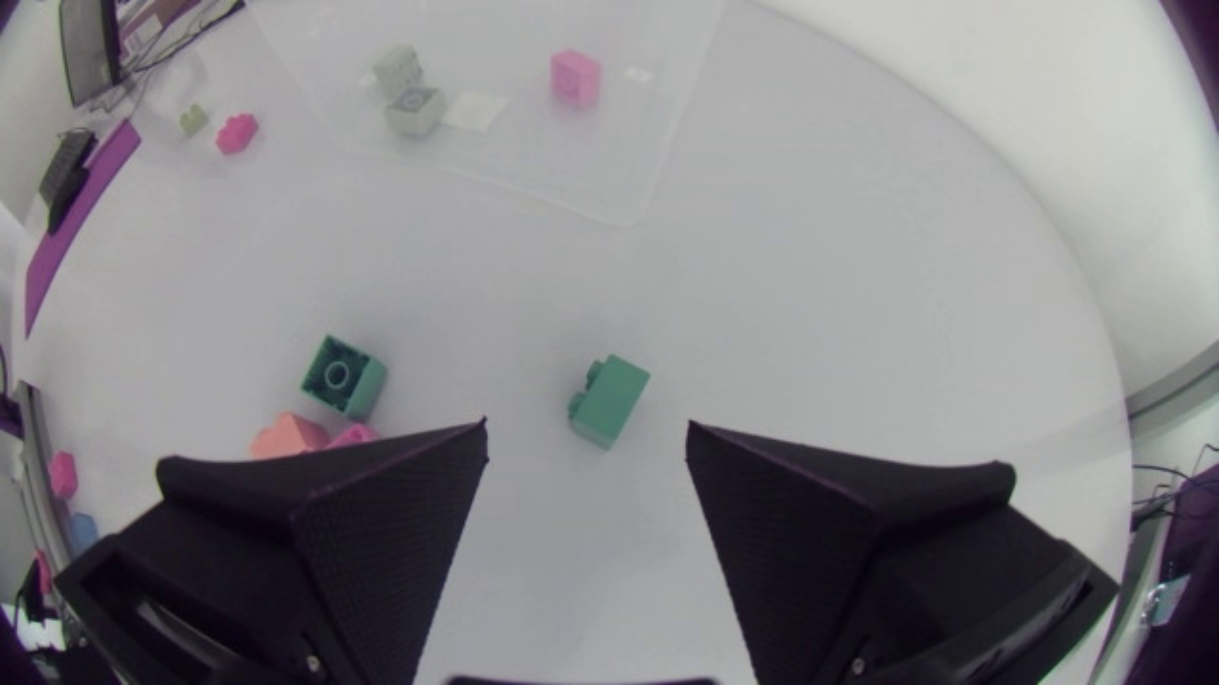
1. The green brick at (x=599, y=408), length end to end? Roughly is fine.
34 mm
2. Can the hand, opened 41 mm, get around the green brick at (x=599, y=408)?
yes
3. What is the distance between the camera and the green brick at (x=599, y=408)? Roughly is fine.
167 mm
